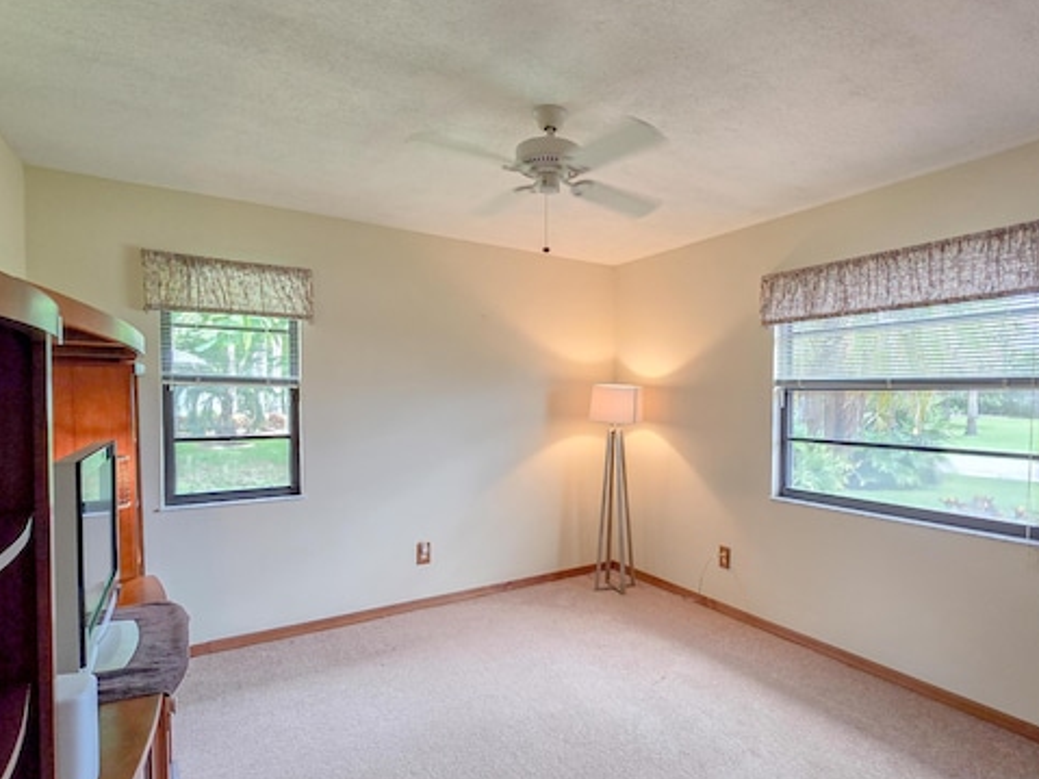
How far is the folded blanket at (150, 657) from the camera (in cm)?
163.4
